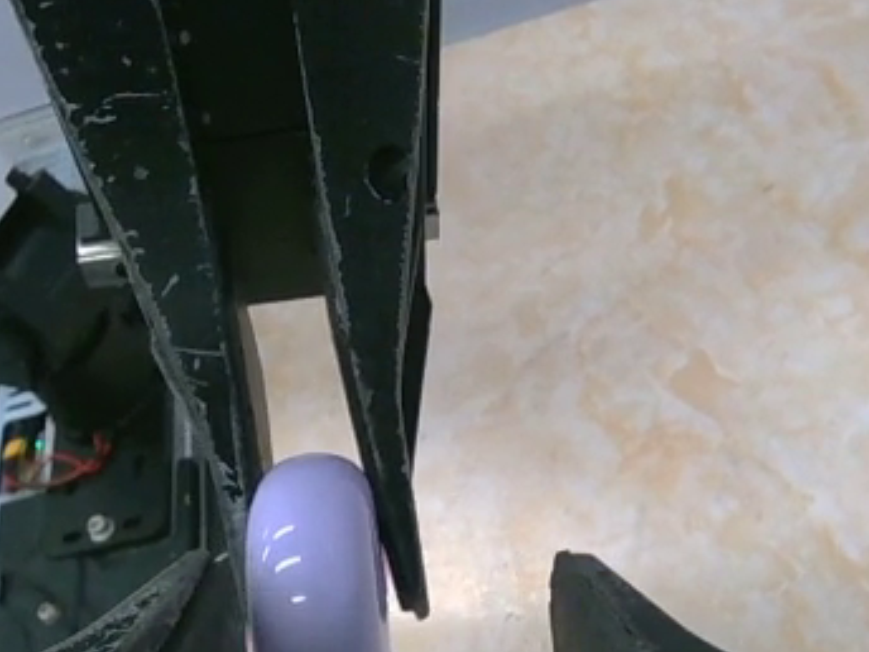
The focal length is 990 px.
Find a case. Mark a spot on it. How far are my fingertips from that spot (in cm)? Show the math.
Where the fingertips would meet: at (394, 572), depth ~ 14.9 cm
Case: at (319, 595), depth ~ 14.7 cm
Forward = object depth - fingertip depth = 14.7 - 14.9 = -0.2 cm
Right of the fingertips ~ -1.1 cm
Down from the fingertips ~ 0.3 cm
Total distance = sqrt(forward**2 + right**2 + down**2) = sqrt((-0.2)**2 + (-1.1)**2 + 0.3**2) = 1.2 cm
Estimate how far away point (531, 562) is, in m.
0.46
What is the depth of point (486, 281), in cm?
56.1
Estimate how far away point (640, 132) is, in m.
0.59
